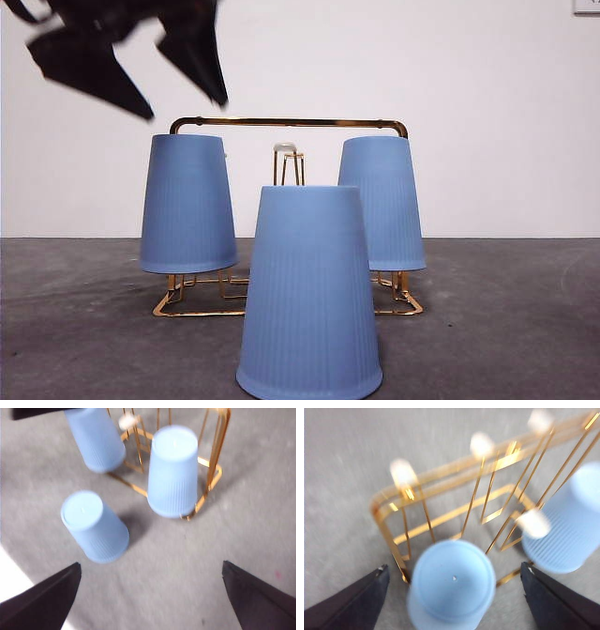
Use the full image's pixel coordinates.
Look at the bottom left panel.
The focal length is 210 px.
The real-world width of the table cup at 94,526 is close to 7cm.
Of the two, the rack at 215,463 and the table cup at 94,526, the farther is the rack.
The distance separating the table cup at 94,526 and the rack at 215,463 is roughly 19cm.
